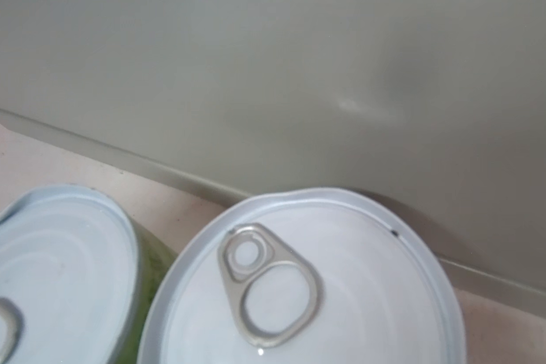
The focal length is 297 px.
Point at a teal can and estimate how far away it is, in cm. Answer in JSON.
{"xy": [297, 363], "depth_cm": 6.6}
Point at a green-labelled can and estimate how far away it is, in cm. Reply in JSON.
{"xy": [24, 316], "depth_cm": 8.1}
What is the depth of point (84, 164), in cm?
18.8
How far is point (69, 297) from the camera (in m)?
0.08
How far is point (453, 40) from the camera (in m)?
0.05
